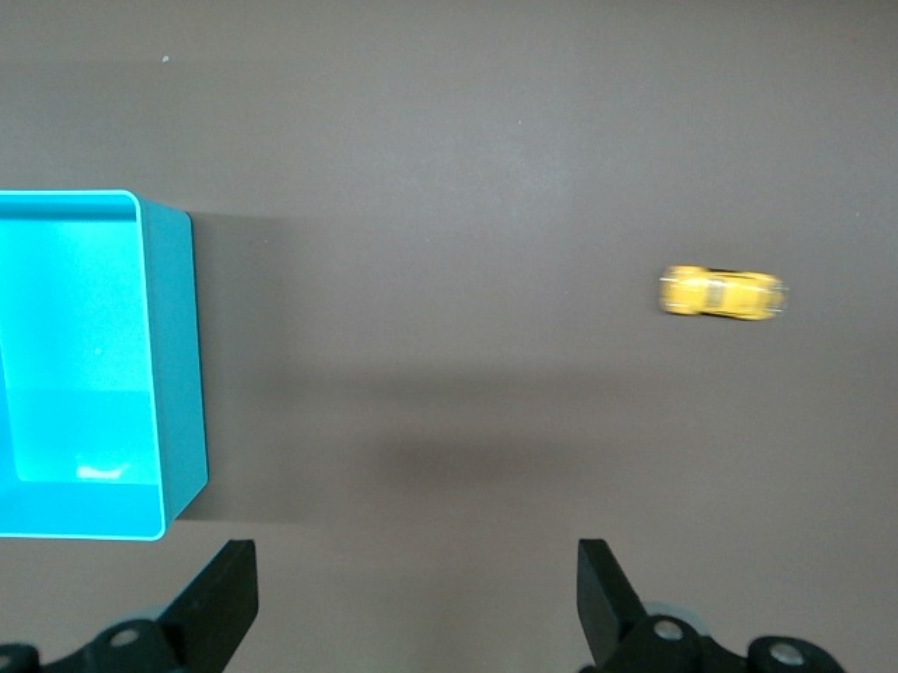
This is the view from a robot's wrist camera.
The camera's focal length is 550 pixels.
- the car z-depth: 20.8 in
- grip width for the car: 1.7 in
- true length of the car: 5.0 in
- lens-to-bin distance: 20.8 in
